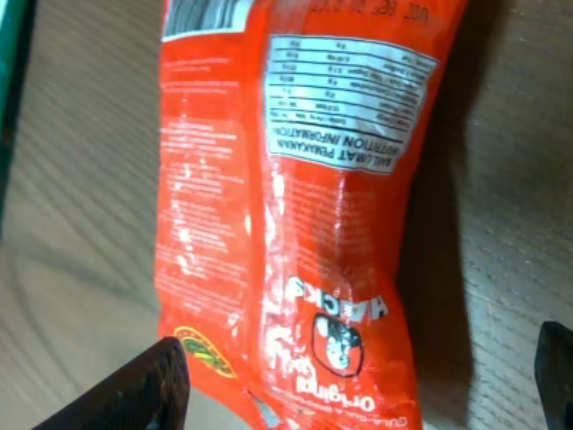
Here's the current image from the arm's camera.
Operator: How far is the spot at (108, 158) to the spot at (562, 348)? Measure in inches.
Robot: around 7.5in
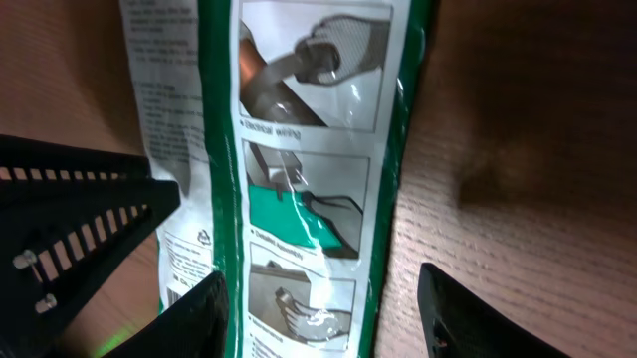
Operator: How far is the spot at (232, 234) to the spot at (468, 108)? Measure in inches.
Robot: around 4.3in
